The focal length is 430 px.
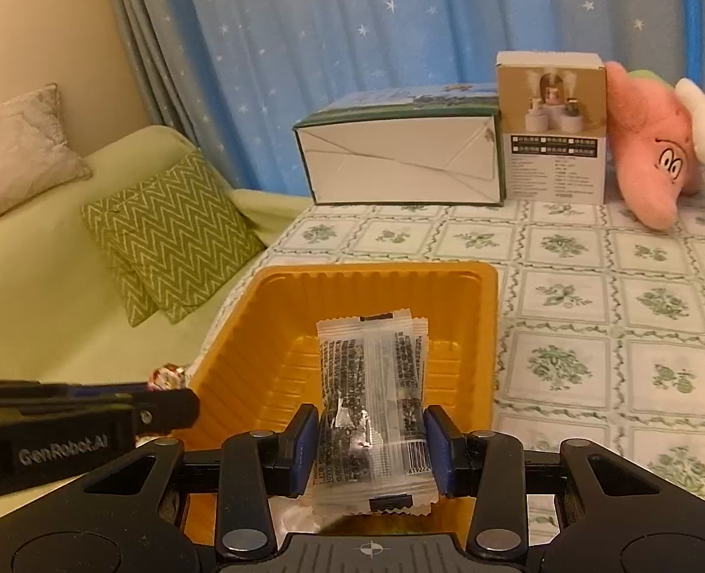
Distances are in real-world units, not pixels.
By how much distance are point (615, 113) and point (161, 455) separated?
52.8cm

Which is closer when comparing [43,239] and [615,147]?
[615,147]

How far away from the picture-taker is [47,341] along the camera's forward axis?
0.94 metres

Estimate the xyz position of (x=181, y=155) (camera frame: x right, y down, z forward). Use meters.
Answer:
(-0.497, -0.385, 1.150)

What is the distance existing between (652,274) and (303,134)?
434mm

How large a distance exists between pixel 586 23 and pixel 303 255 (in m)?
0.57

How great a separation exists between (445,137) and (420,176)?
0.06 meters

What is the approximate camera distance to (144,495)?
6.3 centimetres

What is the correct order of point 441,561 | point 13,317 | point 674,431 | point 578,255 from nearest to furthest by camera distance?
point 441,561 → point 674,431 → point 578,255 → point 13,317

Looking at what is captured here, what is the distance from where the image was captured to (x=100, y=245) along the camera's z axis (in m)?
1.00

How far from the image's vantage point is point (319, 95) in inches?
37.29

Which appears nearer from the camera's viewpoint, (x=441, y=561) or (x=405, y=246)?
(x=441, y=561)

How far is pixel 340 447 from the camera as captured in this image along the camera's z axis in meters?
0.12

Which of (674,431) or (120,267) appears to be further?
(120,267)

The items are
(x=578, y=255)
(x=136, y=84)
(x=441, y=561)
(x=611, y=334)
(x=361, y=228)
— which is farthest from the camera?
(x=136, y=84)

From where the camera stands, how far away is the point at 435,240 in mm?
463

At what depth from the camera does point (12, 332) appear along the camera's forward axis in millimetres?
859

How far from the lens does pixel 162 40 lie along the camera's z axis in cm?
105.0

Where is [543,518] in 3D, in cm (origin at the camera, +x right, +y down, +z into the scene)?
(10.6, 12.8, 19.9)

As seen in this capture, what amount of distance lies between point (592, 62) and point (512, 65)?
93mm

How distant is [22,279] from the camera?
2.831 feet

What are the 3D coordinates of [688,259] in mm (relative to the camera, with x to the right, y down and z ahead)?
(340, -33, 342)

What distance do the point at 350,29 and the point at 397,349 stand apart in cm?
84.1
